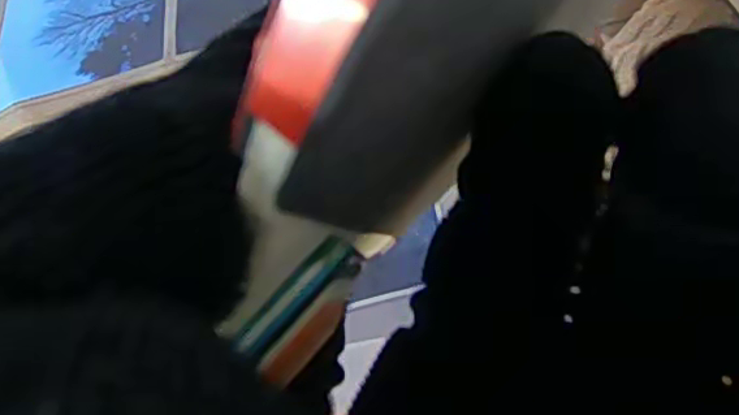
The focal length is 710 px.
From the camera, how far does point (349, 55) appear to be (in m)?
0.069

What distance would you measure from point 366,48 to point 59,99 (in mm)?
710

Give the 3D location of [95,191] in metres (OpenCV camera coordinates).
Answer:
(-0.025, -0.002, 0.065)

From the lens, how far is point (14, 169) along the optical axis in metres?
0.064

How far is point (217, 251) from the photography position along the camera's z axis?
74 millimetres

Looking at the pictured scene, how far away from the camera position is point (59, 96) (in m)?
0.703

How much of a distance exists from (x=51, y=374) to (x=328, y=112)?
0.113 ft

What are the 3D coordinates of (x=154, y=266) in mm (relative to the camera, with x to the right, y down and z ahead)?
(-20, 5, 68)

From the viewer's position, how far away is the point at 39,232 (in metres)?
0.062

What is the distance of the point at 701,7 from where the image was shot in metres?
0.553

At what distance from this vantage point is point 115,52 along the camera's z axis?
2.345 ft

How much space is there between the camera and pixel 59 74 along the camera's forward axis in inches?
28.40

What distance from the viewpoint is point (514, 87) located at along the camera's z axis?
103mm

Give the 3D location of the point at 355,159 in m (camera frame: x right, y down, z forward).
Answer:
(-0.002, -0.006, 0.084)

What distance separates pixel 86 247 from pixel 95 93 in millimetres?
683
